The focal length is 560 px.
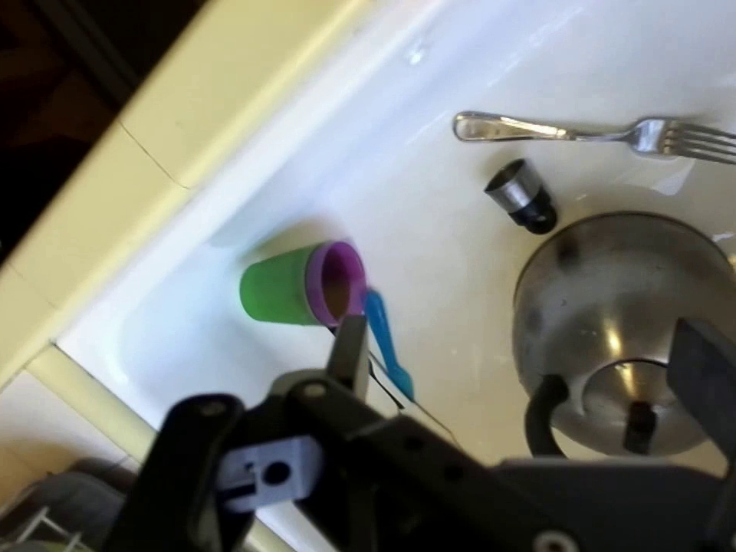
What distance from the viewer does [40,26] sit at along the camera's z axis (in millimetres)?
1232

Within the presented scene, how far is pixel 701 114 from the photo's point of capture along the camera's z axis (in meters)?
0.391

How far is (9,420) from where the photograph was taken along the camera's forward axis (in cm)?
52.4

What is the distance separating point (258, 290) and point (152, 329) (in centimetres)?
9.8

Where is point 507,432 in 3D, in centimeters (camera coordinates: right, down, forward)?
(15.0, 16.9, 59.4)

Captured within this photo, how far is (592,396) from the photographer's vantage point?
0.386m

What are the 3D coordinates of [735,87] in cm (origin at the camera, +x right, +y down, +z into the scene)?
(25.8, -13.3, 37.6)

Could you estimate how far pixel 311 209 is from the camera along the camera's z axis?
0.530m

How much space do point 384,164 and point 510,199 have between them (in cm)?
11.7

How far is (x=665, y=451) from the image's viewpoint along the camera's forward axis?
386mm

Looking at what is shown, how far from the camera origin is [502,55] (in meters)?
0.409

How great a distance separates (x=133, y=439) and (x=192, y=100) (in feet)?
1.034

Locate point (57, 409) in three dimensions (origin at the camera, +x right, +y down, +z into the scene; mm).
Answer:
(-262, 113, 499)

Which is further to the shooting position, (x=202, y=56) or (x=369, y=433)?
(x=202, y=56)

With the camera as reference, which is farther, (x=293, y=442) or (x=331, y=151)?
(x=331, y=151)

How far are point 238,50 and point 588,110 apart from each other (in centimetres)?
25.8

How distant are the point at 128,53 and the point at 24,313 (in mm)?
1053

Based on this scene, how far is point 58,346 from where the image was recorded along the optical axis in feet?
1.605

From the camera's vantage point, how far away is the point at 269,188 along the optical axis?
0.525 m

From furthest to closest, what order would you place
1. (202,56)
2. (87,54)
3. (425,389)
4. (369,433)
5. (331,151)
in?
(87,54) > (425,389) > (331,151) > (202,56) > (369,433)

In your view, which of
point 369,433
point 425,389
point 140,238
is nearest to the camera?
point 369,433

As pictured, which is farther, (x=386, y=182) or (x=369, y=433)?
(x=386, y=182)
